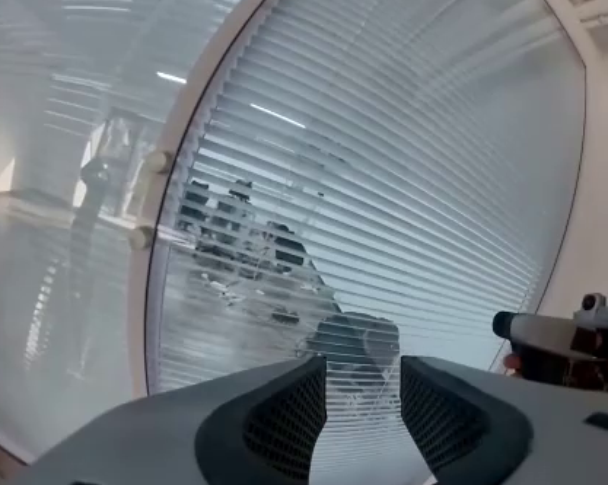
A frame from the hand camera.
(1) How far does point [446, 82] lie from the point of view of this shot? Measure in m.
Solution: 0.34
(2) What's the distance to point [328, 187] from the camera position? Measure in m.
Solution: 0.37
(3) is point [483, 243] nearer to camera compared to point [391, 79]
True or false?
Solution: False
